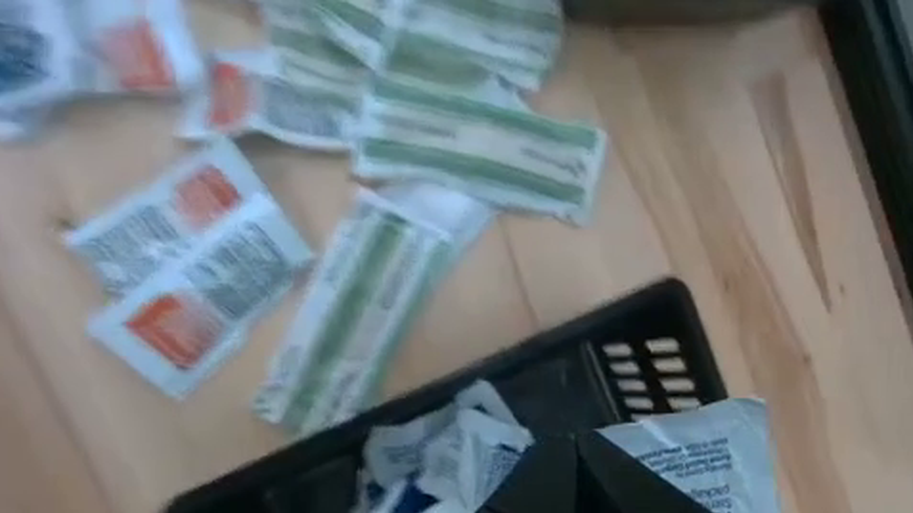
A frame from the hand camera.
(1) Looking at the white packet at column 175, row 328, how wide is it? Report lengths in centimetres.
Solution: 3.2 cm
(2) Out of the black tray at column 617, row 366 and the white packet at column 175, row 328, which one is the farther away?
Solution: The black tray
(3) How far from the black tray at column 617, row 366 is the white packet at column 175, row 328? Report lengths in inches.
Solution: 5.8 in
